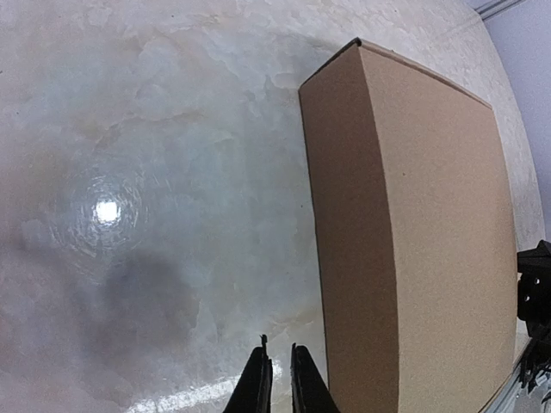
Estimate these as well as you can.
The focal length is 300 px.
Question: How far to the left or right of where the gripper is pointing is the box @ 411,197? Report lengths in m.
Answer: 0.068 right

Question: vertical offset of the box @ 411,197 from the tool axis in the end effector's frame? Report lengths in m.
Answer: 0.028 up

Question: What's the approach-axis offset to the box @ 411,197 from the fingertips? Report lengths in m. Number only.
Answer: 0.069

